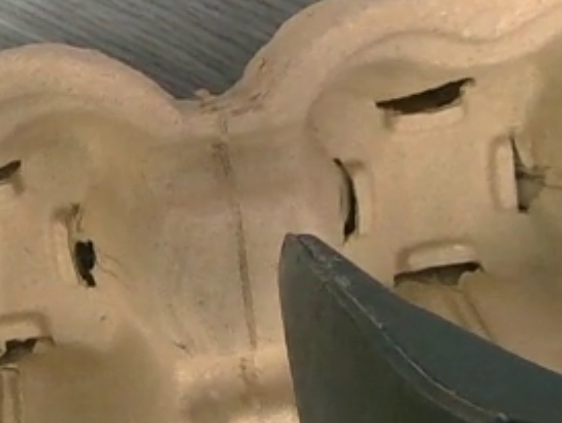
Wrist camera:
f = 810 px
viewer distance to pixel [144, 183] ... 16.2 centimeters.
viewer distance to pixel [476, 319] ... 20.3 centimeters.
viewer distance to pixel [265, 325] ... 16.9 centimeters.
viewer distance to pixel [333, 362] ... 11.5 centimeters.
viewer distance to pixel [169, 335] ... 16.9 centimeters.
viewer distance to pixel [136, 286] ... 17.3 centimeters.
